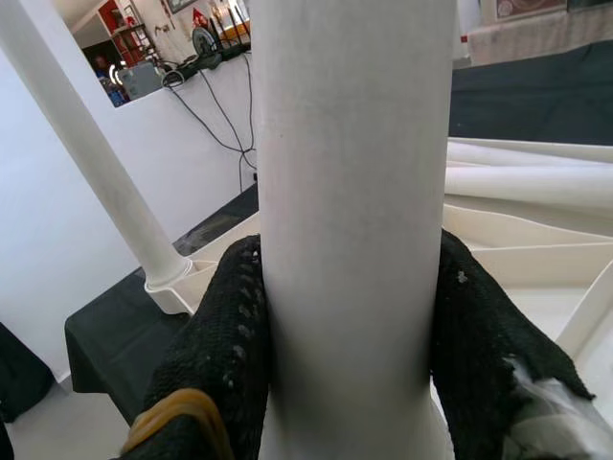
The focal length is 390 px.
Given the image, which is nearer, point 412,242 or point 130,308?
point 412,242

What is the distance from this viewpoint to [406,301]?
0.069 meters

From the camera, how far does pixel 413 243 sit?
6.7cm

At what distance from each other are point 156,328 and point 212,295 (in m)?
0.364

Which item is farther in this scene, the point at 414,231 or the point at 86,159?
the point at 86,159

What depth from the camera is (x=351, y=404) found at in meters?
0.073

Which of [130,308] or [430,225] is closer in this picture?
[430,225]

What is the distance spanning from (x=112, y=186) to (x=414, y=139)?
1.148 ft

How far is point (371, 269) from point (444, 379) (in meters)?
0.027

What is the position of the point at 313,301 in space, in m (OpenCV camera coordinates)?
(0.001, 0.014, 0.068)

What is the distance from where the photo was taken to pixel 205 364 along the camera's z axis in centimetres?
5.9

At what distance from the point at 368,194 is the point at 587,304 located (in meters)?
0.236

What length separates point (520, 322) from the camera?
6.2 centimetres

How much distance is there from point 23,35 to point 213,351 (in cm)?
37.9

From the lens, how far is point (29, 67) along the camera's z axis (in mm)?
321

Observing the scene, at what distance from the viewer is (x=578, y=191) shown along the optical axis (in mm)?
318

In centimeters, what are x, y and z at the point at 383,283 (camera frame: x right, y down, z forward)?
(1.3, 1.0, 6.6)

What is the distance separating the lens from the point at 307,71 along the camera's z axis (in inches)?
2.37

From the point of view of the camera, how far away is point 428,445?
81mm

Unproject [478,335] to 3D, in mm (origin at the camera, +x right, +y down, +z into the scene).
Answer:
(28, 18, 62)

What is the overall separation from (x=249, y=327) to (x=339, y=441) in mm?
31
